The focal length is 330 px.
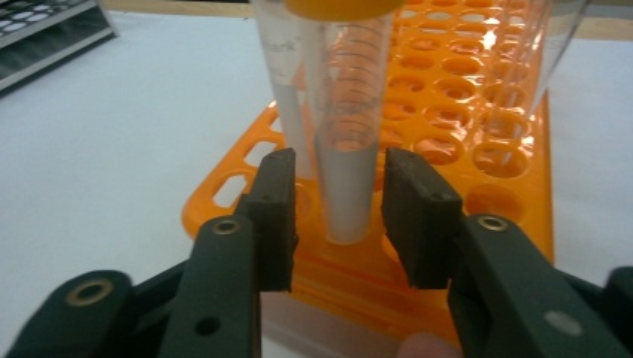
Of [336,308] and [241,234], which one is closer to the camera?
[241,234]

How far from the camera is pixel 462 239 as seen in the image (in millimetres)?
70

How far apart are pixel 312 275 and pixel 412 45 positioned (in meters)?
0.154

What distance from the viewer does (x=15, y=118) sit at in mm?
278

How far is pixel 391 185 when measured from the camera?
0.092 metres

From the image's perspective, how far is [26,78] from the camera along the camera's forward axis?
330 mm

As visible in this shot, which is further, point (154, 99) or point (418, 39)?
point (154, 99)

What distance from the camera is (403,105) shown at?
0.154 meters

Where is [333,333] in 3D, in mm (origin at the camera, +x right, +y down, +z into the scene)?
(7, 64, 133)

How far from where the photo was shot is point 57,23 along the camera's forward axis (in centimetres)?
33.4

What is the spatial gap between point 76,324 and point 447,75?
0.172 meters

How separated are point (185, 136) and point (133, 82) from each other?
11.7 centimetres

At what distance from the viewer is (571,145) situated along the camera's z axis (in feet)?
0.626

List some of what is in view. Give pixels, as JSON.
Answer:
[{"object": "orange-capped tube", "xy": [344, 140]}]

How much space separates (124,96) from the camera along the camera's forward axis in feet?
0.939

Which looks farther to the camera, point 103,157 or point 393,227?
point 103,157

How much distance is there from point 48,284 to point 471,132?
214 millimetres

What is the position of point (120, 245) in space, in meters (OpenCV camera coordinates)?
(-0.106, 0.036, 0.174)
